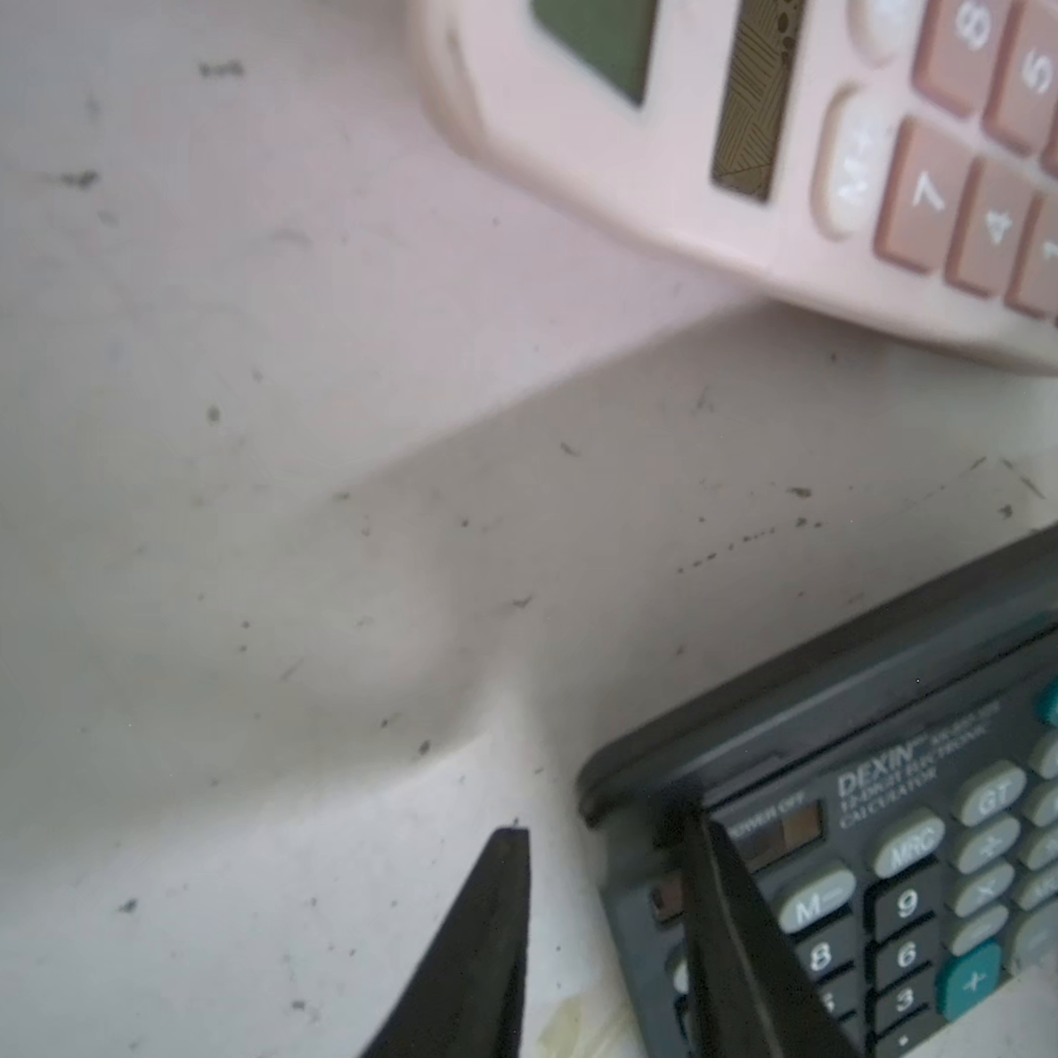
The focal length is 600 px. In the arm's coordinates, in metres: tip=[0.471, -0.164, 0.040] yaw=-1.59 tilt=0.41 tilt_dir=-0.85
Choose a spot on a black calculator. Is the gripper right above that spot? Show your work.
Black calculator: pixel (893, 762)
Spot straight below the gripper: (606, 860)
Error right in the image ≈ 0.051 m
Error up in the image ≈ 0.008 m
Image right, in the arm's axes = (cos(yaw), sin(yaw)) = (cos(-1.59), sin(-1.59)) = (-0.019, -1.000)
Image up, in the arm's axes = (-sin(yaw), cos(yaw)) = (1.000, -0.019)
Move = error right · image right + error up · image up = 0.051 · (-0.019, -1.000) + 0.008 · (1.000, -0.019) = (0.007, -0.051) m
Target = tip + move = (0.471, -0.164) + (0.007, -0.051) = (0.478, -0.215) m
Length of the move = √(0.007² + (-0.051)²) = 0.051 m
Lined up (within 0.02 m)? 0.051 ≥ 0.02, so no
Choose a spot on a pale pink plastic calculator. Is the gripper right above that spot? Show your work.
Pale pink plastic calculator: pixel (899, 158)
Spot straight below the gripper: (606, 860)
Error right in the image ≈ 0.043 m
Error up in the image ≈ 0.098 m
Image right, in the arm's axes = (cos(yaw), sin(yaw)) = (cos(-1.59), sin(-1.59)) = (-0.019, -1.000)
Image up, in the arm's axes = (-sin(yaw), cos(yaw)) = (1.000, -0.019)
Move = error right · image right + error up · image up = 0.043 · (-0.019, -1.000) + 0.098 · (1.000, -0.019) = (0.097, -0.045) m
Target = tip + move = (0.471, -0.164) + (0.097, -0.045) = (0.568, -0.209) m
Length of the move = √(0.097² + (-0.045)²) = 0.107 m
Lined up (within 0.02 m)? 0.107 ≥ 0.02, so no
